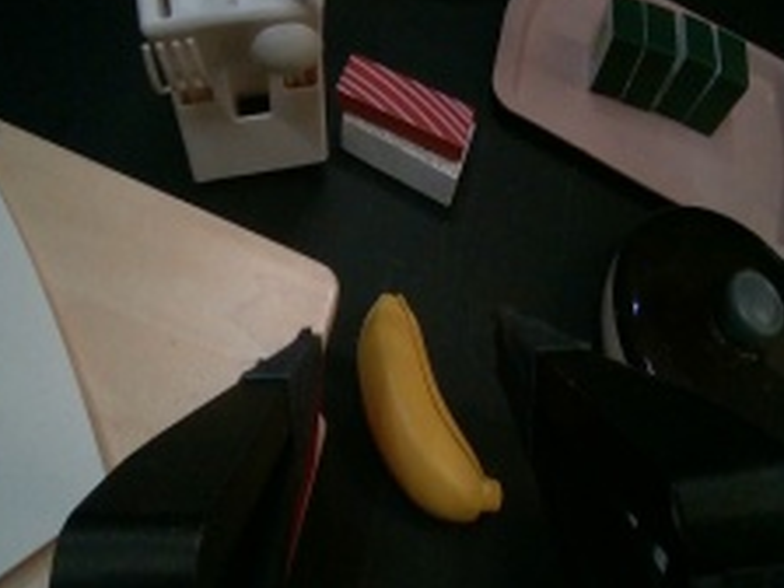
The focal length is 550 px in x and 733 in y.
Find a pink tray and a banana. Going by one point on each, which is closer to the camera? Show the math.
Pink tray: at (579, 57), depth ≈ 39.5 cm
Banana: at (425, 414), depth ≈ 23.9 cm
Compare the depths: 23.9 < 39.5
Closer to the camera: banana
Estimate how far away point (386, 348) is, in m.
0.249
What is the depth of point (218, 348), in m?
0.149
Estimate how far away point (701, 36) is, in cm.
36.2
